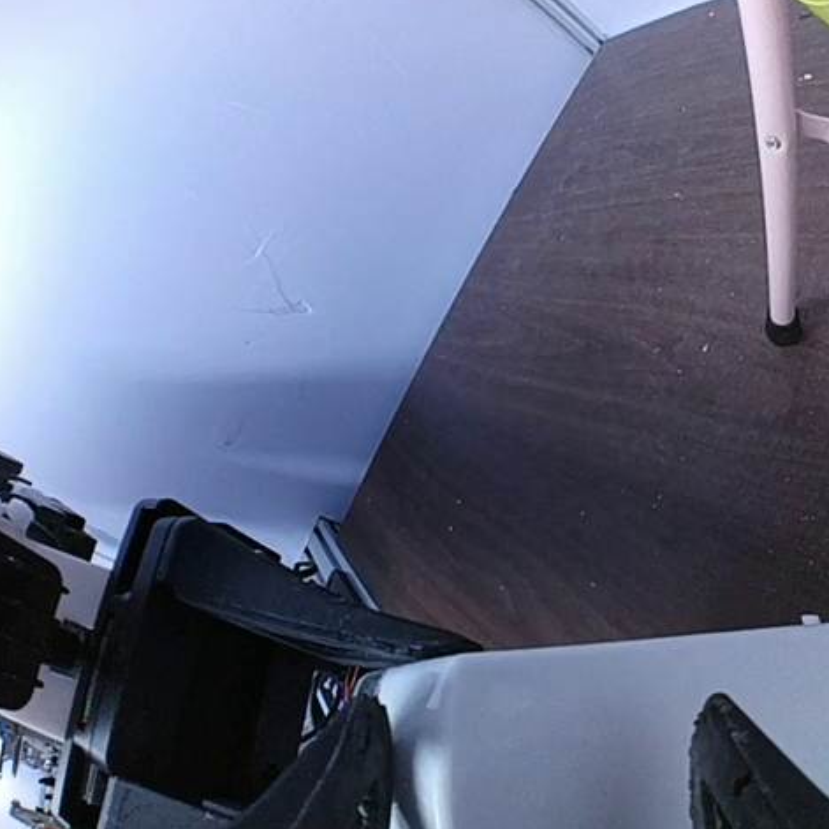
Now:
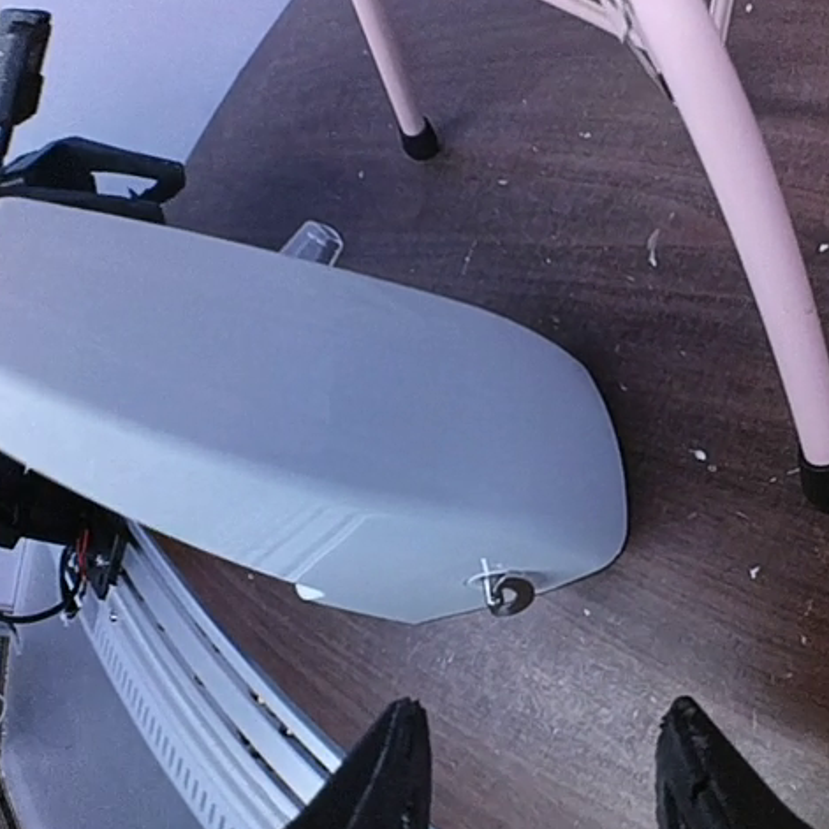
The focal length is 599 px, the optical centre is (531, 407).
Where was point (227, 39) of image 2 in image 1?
[495, 155]
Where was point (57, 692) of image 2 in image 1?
hidden
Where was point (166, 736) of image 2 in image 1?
out of view
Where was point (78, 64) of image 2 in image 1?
[341, 176]
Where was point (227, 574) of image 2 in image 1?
hidden
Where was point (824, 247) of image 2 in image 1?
out of view
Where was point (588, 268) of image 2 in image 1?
out of view
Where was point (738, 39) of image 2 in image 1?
out of view
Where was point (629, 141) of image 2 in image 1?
out of view
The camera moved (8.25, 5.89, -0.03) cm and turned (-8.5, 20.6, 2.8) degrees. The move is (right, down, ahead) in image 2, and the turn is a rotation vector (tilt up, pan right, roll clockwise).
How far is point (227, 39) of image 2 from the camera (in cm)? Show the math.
Same point in image 1: (495, 155)
Lens distortion: too large to triangulate
Estimated depth ≈ 57.3 cm
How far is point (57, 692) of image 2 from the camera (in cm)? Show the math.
Same point in image 1: hidden, so can't triangulate
Estimated depth ≈ 41.6 cm
